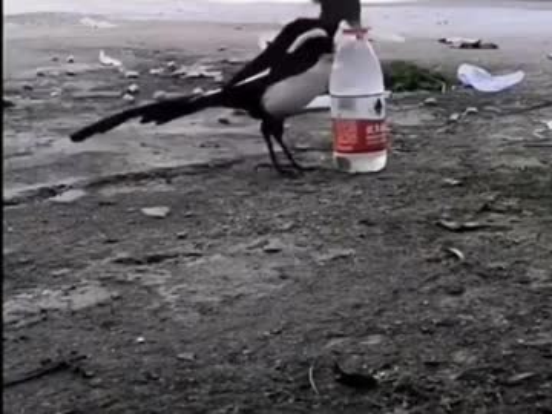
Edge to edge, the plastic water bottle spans 0.2 feet.
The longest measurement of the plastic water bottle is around 0.6 feet.
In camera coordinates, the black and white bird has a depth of 7.3 feet.
